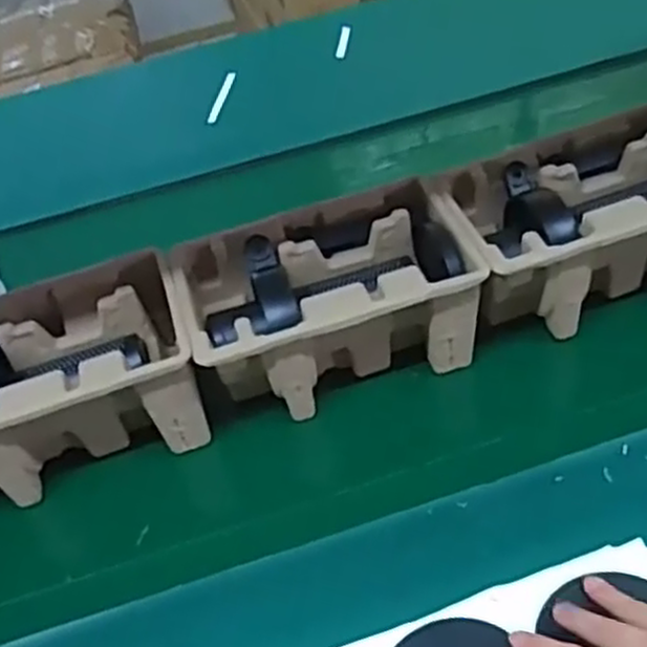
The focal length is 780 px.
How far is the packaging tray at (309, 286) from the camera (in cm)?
64.0
